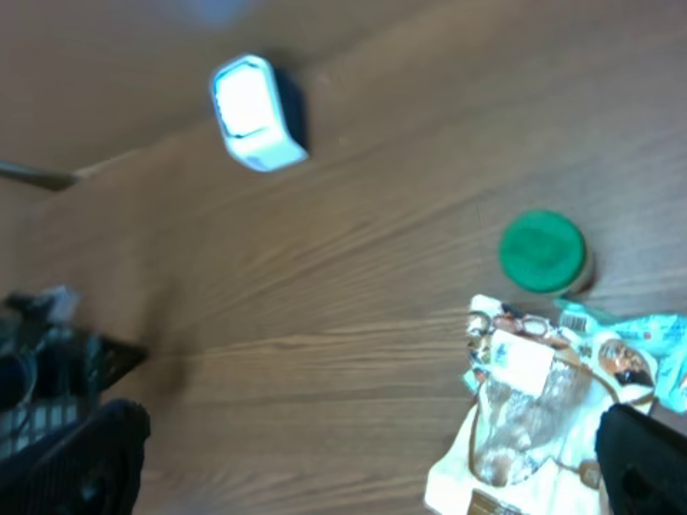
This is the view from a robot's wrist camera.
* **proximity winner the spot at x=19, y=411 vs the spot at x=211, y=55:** The spot at x=19, y=411.
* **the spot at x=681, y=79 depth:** 39.2 cm.
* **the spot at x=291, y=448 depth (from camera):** 57.4 cm.
